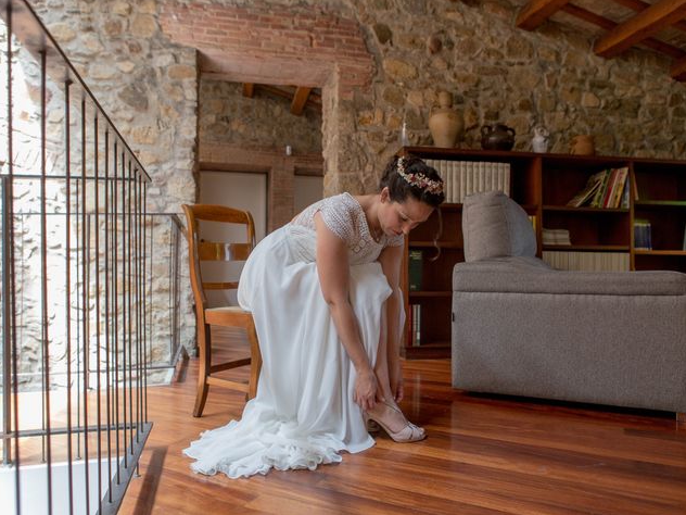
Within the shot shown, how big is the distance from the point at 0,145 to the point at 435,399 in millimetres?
3509

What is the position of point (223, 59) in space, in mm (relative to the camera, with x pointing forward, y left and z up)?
(3927, 885, 1462)

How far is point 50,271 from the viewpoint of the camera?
147 inches

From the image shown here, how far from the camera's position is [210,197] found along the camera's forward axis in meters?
6.92

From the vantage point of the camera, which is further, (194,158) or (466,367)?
(194,158)

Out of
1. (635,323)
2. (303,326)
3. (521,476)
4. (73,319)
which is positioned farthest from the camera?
(73,319)

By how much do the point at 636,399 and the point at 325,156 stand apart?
2.96 meters

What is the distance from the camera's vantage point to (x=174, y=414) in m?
2.23

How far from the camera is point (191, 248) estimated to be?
221cm

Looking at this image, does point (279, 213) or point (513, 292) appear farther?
point (279, 213)

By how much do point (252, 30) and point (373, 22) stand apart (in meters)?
0.95

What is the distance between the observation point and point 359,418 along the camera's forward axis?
1837 millimetres

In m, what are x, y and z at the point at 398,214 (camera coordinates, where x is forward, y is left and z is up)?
(1.83, -0.19, 0.15)

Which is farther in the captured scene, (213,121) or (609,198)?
(213,121)

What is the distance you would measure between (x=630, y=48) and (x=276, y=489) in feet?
15.4

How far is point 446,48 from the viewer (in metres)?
4.27

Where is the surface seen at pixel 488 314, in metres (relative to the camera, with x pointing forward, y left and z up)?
(2.49, -0.68, -0.27)

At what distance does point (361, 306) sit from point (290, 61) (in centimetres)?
273

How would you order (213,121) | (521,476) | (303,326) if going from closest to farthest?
(521,476) < (303,326) < (213,121)

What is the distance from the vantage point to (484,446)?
6.08ft

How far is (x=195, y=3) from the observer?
12.6ft

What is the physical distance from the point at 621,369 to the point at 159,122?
10.8ft

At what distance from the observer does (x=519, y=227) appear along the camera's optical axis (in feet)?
8.95
